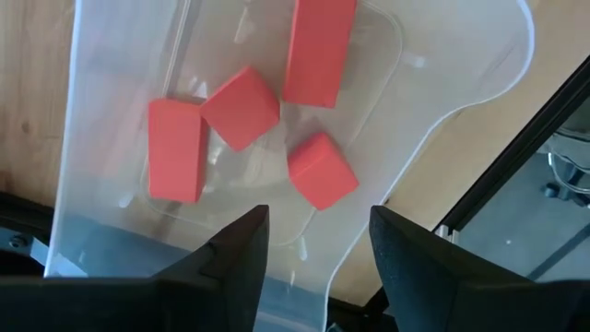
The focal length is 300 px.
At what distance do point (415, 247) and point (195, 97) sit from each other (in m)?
0.150

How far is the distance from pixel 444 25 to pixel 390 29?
1.26 inches

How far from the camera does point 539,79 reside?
7.44 inches

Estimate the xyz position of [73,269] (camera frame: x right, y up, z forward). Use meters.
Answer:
(-0.105, -0.047, 0.139)

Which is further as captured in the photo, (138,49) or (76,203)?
(76,203)

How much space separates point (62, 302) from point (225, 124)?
0.400 ft

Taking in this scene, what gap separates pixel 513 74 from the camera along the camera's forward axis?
0.610 ft

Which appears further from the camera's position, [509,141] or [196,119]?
[509,141]

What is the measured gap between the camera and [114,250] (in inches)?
7.79

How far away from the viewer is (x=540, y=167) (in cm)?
22.1

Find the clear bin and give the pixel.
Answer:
(442, 92)

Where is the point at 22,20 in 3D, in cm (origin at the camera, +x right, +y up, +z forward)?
(-14.1, 7.6, 15.3)

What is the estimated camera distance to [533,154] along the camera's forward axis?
214mm

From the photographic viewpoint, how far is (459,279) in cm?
5.9

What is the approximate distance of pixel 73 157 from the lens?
0.189m

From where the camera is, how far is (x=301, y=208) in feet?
0.721

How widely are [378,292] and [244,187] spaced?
6.27 inches

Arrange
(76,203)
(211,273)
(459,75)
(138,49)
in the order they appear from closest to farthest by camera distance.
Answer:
(211,273) < (138,49) < (459,75) < (76,203)
